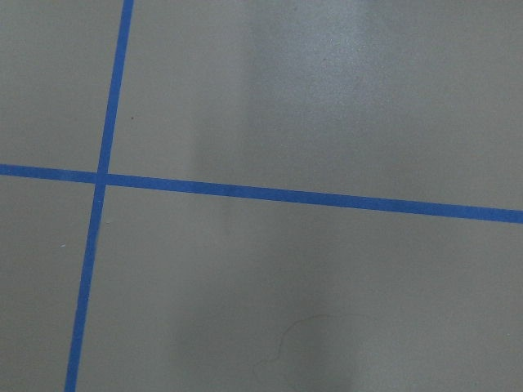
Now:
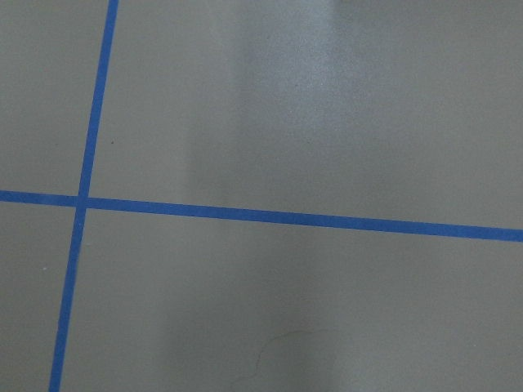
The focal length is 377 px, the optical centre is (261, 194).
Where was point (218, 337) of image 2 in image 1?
[238, 316]
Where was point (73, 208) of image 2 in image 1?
[93, 185]
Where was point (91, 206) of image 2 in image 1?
[111, 183]
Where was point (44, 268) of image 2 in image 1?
[63, 244]
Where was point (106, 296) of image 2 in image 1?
[125, 273]
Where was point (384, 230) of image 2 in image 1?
[408, 212]
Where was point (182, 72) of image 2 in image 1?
[203, 47]
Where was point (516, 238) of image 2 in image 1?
out of view
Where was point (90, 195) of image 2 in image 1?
[109, 171]
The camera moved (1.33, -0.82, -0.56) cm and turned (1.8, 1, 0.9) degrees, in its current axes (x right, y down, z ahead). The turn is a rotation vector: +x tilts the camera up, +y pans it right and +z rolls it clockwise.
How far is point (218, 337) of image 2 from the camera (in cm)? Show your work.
In image 1: (238, 316)
Lens distortion: small
With the camera's turn undone = (238, 316) rotated by (-1.8, -1, -0.9) degrees = (233, 330)
Parallax in x = 233 - 218 = 15 px
Pixels from centre = 233 - 261 = -28 px
Depth = (focal length * move right - pixels from centre * move ahead) / parallax = (377 * 1.33 - (-28) * (-0.56)) / 15 = (501.41 - 15.68) / 15 = 485.73 / 15 = 32.4 cm
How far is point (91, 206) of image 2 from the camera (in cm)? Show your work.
In image 1: (111, 183)
Lens distortion: small
With the camera's turn undone = (111, 183) rotated by (-1.8, -1, -0.9) degrees = (103, 197)
Parallax in x = 103 - 91 = 12 px
Pixels from centre = 103 - 261 = -158 px
Depth = (focal length * move right - pixels from centre * move ahead) / parallax = (377 * 1.33 - (-158) * (-0.56)) / 12 = (501.41 - 88.48) / 12 = 412.93 / 12 = 34.4 cm
